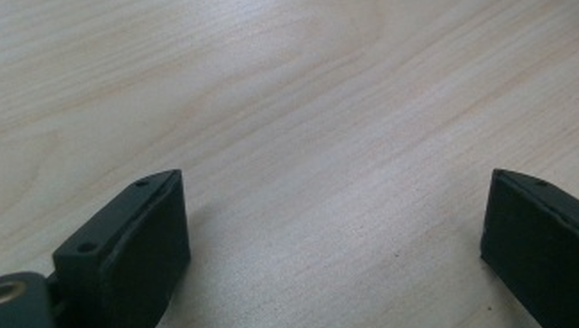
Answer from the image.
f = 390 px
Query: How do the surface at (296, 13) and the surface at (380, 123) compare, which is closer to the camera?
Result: surface at (380, 123)
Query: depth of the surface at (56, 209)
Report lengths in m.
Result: 0.112
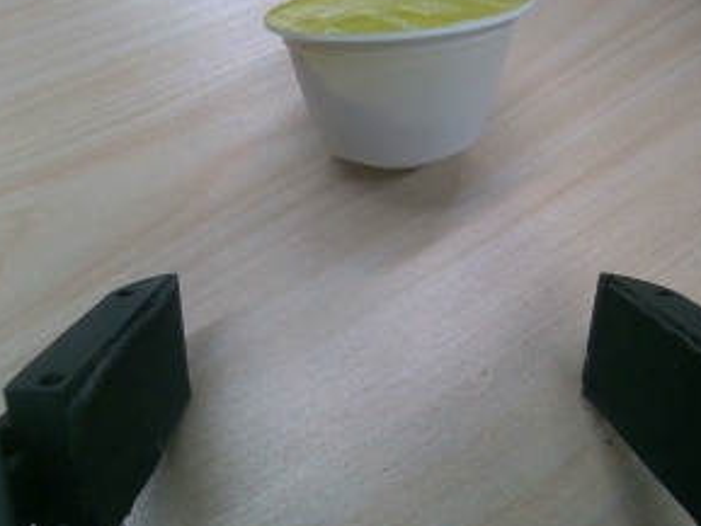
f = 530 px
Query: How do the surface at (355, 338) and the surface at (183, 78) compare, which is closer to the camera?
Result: surface at (355, 338)
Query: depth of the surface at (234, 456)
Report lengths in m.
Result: 0.097
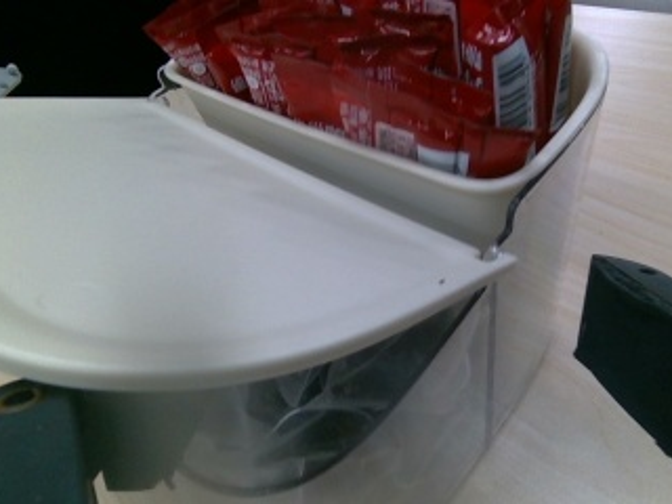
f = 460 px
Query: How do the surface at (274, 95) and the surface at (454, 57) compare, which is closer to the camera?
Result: surface at (454, 57)
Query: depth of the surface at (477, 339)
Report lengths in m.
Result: 0.113
